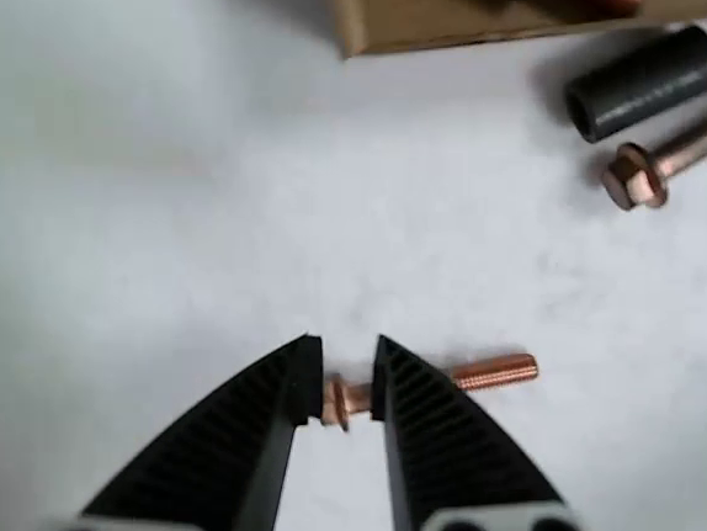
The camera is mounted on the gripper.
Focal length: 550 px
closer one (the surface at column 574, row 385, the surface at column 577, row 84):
the surface at column 577, row 84
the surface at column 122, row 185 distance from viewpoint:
175mm
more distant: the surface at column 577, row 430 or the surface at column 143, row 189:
the surface at column 577, row 430
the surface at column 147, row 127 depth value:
170mm
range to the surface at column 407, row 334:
194mm
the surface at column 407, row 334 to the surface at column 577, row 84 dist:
94mm
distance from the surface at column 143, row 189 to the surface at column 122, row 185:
6mm
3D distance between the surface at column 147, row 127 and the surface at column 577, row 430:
182mm
